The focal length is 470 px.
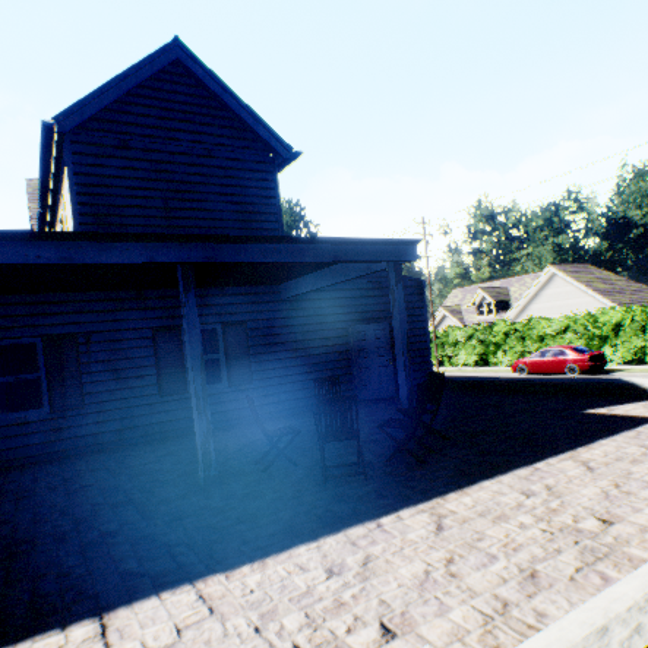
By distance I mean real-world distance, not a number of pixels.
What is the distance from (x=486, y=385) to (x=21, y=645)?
12.4 meters

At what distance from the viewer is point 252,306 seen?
12.2m

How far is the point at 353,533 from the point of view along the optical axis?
14.4 feet

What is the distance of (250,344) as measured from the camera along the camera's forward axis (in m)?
12.1

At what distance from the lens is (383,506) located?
501 cm

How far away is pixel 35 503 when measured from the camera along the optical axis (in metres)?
6.24

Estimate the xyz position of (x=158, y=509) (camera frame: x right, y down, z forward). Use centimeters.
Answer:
(-205, 230, 554)

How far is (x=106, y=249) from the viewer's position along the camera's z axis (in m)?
5.74

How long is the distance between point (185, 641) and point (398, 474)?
12.3ft

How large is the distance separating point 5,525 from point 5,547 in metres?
0.87

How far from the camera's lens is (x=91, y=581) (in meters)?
3.80

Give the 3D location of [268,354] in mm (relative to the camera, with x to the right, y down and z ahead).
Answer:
(-1502, 837, 12367)

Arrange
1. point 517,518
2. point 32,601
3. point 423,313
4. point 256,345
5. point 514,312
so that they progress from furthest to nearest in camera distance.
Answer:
1. point 514,312
2. point 423,313
3. point 256,345
4. point 517,518
5. point 32,601

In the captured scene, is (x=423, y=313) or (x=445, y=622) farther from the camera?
(x=423, y=313)

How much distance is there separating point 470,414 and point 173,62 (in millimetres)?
10525

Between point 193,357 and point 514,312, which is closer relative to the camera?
point 193,357

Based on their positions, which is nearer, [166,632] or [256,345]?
[166,632]

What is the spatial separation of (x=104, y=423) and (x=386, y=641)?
900cm

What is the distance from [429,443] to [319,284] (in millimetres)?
4808

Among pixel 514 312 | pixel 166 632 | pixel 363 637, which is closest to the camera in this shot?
pixel 363 637

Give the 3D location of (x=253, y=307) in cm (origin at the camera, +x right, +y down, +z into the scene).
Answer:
(-187, -40, 1226)

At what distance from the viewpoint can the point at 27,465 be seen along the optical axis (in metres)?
8.89

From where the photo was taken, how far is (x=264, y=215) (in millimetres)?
12675
